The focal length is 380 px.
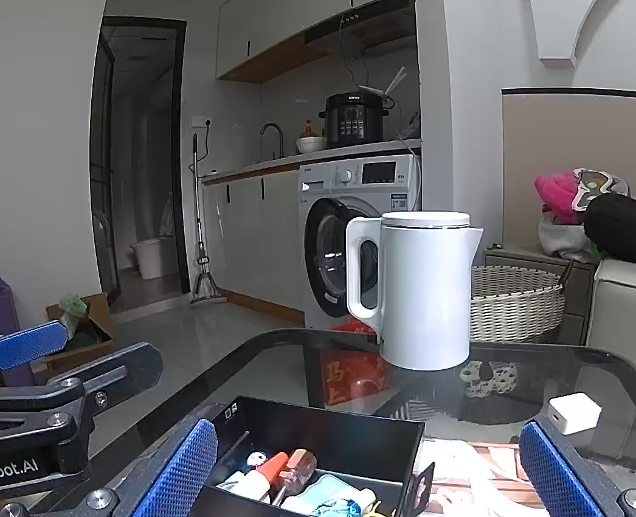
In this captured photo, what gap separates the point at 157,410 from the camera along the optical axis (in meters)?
0.443

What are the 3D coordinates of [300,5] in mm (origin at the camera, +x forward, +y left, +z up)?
(1866, 159, 1525)

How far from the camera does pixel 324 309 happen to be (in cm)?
156.8

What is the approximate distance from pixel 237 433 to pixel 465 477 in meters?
0.223

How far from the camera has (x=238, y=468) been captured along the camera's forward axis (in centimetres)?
31.3

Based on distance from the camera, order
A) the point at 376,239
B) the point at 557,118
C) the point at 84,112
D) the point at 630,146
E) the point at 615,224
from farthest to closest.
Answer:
the point at 84,112 > the point at 557,118 > the point at 630,146 > the point at 615,224 > the point at 376,239

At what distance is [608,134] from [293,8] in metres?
1.837

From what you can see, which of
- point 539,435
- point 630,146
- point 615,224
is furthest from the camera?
point 630,146

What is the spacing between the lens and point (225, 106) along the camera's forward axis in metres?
2.682

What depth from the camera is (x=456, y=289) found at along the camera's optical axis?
50.0 centimetres

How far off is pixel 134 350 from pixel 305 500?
19.9 cm

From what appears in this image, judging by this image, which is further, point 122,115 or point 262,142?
point 122,115

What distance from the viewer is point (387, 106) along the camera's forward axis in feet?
5.484

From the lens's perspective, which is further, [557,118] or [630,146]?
[557,118]

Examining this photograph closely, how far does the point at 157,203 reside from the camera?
3.663 meters

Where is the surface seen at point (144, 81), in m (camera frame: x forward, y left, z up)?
(3.370, 1.889, 1.943)

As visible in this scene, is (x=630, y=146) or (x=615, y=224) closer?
(x=615, y=224)

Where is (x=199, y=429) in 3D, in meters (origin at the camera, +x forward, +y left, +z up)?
(0.099, 0.037, -0.049)

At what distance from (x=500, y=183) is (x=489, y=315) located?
33.98 inches

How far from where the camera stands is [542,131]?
1382mm

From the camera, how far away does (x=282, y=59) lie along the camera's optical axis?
2.334m

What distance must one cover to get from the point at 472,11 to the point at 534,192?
866mm

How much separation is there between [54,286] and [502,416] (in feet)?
6.055
